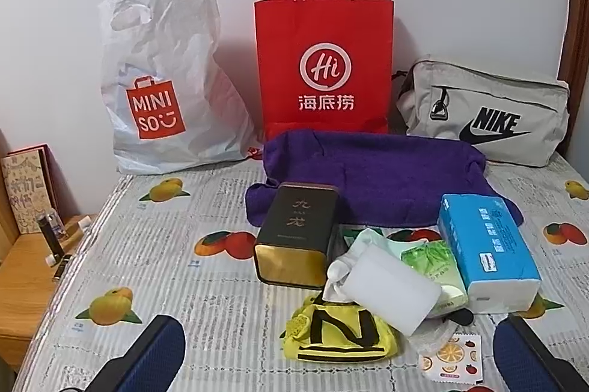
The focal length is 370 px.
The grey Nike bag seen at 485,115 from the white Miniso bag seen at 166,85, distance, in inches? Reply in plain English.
A string stretched from the grey Nike bag seen at 485,115 to the white Miniso bag seen at 166,85 would measure 21.3 in.

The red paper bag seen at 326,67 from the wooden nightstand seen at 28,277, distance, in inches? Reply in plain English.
A string stretched from the red paper bag seen at 326,67 to the wooden nightstand seen at 28,277 would measure 30.0 in.

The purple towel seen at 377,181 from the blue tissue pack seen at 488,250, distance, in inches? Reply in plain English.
A string stretched from the purple towel seen at 377,181 to the blue tissue pack seen at 488,250 would measure 9.8 in.

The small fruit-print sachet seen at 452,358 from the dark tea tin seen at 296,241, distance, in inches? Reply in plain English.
A string stretched from the small fruit-print sachet seen at 452,358 to the dark tea tin seen at 296,241 would measure 7.8 in.

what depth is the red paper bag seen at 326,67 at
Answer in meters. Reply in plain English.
The estimated depth of the red paper bag seen at 326,67 from the camera is 0.584 m.

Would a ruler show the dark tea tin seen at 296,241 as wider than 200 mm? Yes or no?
no

